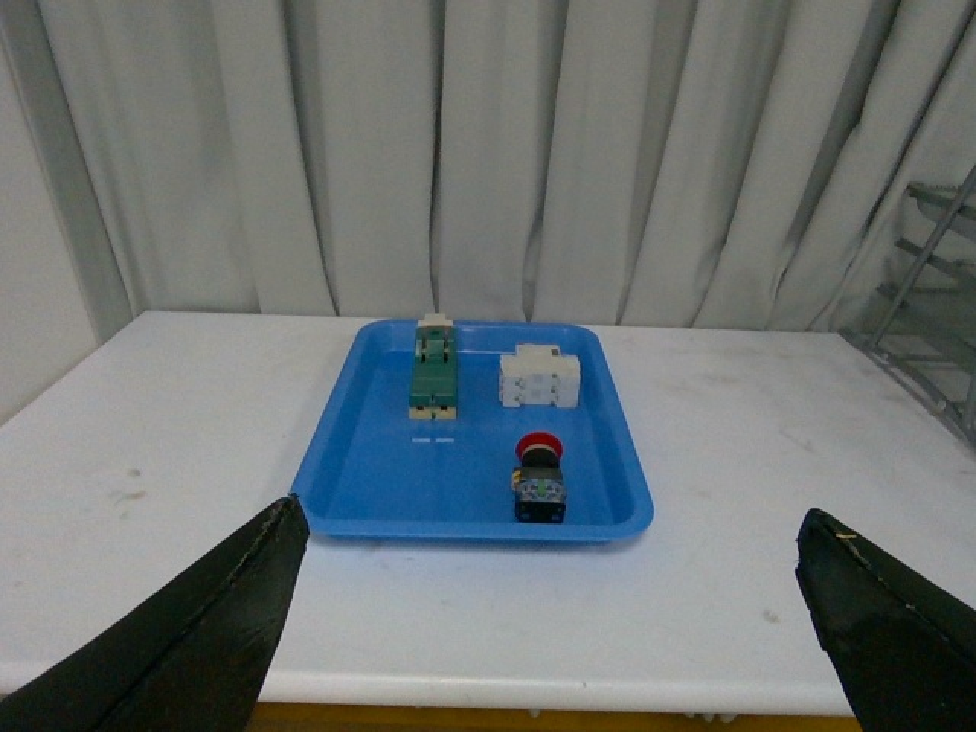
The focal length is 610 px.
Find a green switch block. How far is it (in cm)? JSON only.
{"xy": [433, 368], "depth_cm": 58.5}
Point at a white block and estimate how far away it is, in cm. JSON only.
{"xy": [539, 374], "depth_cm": 57.2}
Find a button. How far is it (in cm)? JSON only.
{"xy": [537, 475], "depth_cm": 45.5}
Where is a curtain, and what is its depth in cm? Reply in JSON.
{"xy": [504, 151], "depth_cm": 62.3}
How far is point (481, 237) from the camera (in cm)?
67.8
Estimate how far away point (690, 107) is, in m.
0.59
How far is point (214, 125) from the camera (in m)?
0.62
